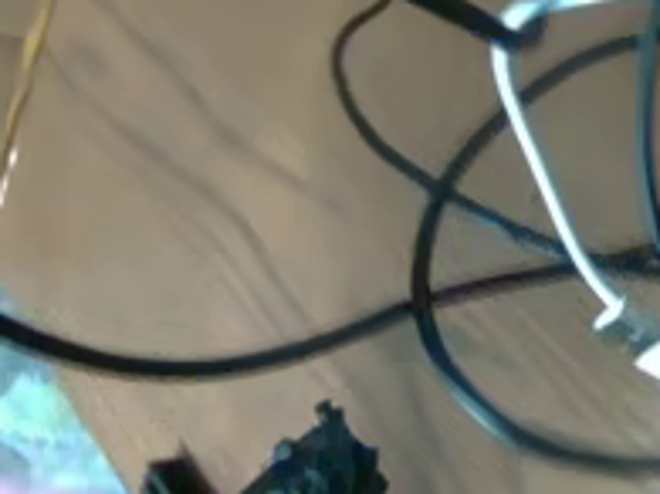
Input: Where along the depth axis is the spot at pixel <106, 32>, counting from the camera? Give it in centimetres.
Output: 84.9 centimetres.
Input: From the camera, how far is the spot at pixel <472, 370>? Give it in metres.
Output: 0.521 metres.
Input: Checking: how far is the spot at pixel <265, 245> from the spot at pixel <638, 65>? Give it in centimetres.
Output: 28.9 centimetres.
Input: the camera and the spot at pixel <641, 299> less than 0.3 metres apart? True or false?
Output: False.
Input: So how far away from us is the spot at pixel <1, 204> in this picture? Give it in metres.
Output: 0.994 metres.
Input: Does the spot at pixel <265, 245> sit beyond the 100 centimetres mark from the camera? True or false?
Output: False.
